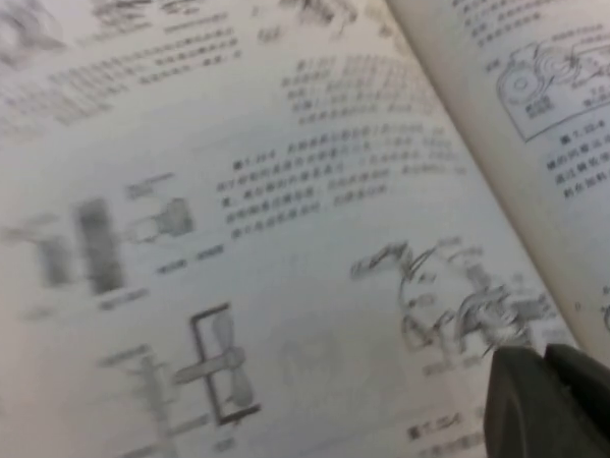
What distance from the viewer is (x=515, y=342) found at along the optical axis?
176 mm

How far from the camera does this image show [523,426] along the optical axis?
85mm

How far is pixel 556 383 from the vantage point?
94 millimetres

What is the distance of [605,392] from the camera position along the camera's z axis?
0.092 meters

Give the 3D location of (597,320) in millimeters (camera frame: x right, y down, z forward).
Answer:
(86, 27, 184)

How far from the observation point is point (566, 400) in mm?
89

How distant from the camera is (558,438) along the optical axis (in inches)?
3.13

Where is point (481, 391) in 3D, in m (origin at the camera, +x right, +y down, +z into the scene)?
(0.048, 0.044, 0.169)

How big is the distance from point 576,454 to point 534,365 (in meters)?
0.026

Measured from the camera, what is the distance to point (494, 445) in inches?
4.28

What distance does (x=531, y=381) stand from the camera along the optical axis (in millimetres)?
95

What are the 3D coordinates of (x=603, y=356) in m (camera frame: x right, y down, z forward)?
(0.086, 0.037, 0.181)

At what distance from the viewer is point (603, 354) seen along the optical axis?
181 mm
